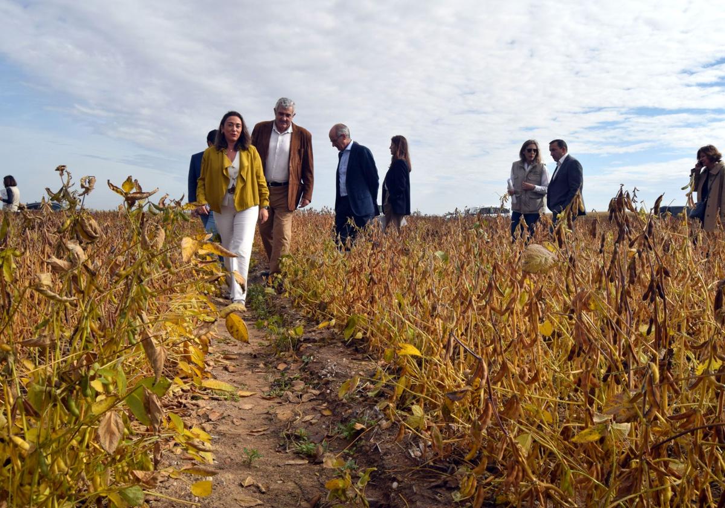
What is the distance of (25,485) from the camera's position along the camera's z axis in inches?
55.2

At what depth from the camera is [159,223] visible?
2.17 meters

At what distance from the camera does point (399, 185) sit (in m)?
6.66

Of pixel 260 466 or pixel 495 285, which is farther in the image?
pixel 260 466

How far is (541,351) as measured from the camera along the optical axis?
6.21 ft

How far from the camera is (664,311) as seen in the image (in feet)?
4.53

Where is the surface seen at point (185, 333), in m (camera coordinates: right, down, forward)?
(-0.89, 0.40, 2.66)

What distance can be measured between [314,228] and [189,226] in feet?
9.61

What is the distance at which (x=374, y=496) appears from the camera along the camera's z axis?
2.06m

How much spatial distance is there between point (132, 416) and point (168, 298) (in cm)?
163

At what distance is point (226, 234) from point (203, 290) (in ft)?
5.87

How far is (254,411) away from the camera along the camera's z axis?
3.01 m

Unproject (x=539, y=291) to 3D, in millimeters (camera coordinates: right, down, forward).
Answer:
(560, 117, 1674)

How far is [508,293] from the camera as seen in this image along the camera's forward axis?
2.04m

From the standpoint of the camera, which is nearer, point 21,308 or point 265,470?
point 265,470

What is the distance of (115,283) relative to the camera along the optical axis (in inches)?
64.5

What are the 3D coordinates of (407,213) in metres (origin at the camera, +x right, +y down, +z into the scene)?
(0.59, -0.53, 6.97)

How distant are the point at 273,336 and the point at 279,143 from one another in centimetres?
243

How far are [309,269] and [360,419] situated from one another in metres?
2.72

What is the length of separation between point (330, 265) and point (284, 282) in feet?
2.02

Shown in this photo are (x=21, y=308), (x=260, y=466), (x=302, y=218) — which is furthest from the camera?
(x=302, y=218)

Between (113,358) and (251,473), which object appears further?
(251,473)

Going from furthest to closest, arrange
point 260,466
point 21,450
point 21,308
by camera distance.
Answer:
point 21,308, point 260,466, point 21,450
